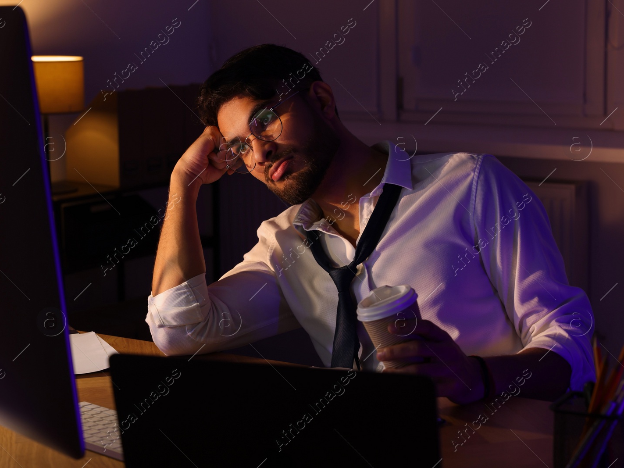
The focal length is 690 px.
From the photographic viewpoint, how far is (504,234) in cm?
143

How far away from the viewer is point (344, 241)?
5.12ft

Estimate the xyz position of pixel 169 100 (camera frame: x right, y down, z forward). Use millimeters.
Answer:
(-657, -615, 3200)

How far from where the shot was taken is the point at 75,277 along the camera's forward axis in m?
3.34

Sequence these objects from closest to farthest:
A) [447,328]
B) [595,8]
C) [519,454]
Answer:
[519,454] < [447,328] < [595,8]

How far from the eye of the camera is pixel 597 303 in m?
2.77

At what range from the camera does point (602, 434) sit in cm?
73

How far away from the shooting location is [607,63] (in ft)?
8.91

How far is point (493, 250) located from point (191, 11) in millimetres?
2779

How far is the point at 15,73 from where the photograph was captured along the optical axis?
0.53 metres

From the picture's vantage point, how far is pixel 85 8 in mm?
3295

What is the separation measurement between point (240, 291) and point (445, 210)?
50 cm

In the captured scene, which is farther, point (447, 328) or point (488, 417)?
point (447, 328)

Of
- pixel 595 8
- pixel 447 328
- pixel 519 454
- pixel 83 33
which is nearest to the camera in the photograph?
pixel 519 454

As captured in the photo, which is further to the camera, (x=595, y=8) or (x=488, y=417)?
(x=595, y=8)

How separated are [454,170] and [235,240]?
2353 millimetres

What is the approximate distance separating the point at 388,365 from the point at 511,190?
68 cm

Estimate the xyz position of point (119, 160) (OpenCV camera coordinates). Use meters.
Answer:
(-0.84, -0.32, 3.01)

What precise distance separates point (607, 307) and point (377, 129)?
1.27 meters

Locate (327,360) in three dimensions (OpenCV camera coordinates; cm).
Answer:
(4, 30, 162)

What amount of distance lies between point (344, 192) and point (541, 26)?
5.40 ft

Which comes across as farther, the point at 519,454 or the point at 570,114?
the point at 570,114

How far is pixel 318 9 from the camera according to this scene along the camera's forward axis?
338 centimetres
